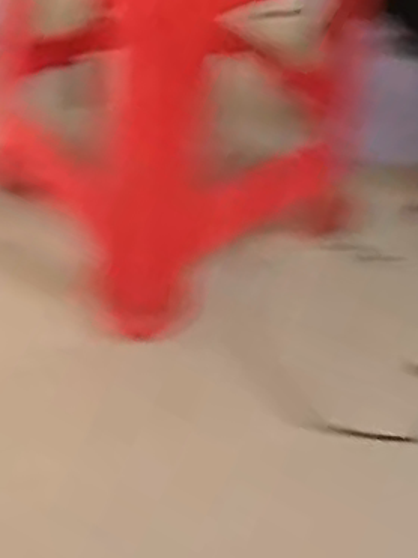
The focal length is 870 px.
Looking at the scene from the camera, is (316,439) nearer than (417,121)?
Yes

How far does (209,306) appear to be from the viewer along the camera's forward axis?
1.043 metres

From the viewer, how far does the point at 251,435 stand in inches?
40.98

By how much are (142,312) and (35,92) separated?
40.1 centimetres

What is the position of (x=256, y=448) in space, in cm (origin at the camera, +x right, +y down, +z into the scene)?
(5.4, 19.4, 103.8)

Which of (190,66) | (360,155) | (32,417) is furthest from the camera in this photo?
(360,155)

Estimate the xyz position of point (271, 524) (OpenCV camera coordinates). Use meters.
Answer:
(0.069, 0.273, 1.023)

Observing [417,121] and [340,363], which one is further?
[417,121]

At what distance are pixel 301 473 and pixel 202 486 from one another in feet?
0.377

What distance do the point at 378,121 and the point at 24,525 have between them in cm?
66.7

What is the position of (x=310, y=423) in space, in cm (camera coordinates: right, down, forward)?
(11.7, 16.5, 104.2)

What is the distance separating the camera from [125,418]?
3.375 feet

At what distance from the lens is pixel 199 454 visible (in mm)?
1035

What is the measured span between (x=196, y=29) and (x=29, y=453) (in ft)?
1.650

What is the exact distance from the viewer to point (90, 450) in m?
1.014

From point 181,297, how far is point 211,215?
0.104 metres

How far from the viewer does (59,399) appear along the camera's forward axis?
3.308ft

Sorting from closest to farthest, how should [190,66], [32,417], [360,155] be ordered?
[190,66] → [32,417] → [360,155]

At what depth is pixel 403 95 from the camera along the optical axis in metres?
1.154

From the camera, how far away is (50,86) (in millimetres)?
1229

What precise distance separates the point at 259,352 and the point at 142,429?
0.164 metres

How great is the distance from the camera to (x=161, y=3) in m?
0.814

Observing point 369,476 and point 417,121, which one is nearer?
point 369,476
